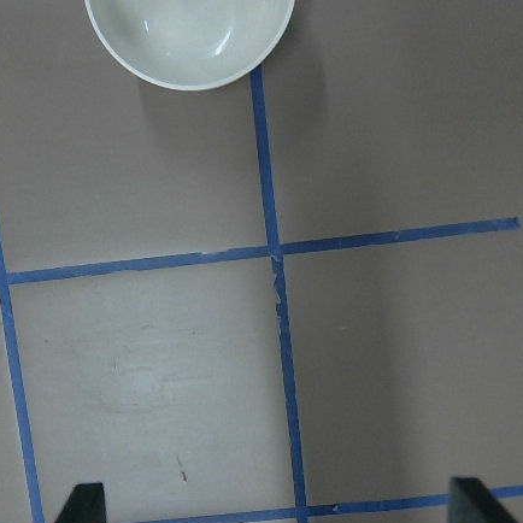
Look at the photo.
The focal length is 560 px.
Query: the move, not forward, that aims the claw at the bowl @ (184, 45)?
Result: Pointing the fingers straight at the bowl calls for a shift of 5.1 cm to the left and 22.2 cm up.
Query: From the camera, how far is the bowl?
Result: Seen from the camera, the bowl lies at a depth of 45.3 cm.
